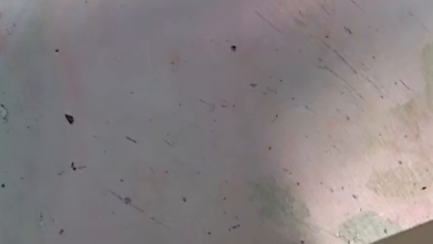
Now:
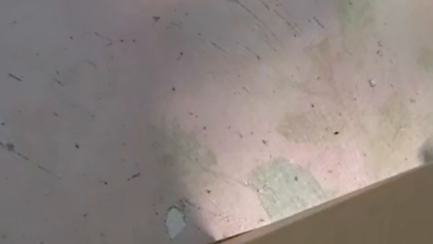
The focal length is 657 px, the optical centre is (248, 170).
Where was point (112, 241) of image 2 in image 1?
out of view
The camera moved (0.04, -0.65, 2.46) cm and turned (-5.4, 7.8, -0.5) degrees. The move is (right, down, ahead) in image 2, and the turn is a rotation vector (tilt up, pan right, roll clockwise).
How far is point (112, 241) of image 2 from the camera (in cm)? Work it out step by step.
Match in image 1: out of view, so can't triangulate
Depth by eye ≈ 26.9 cm
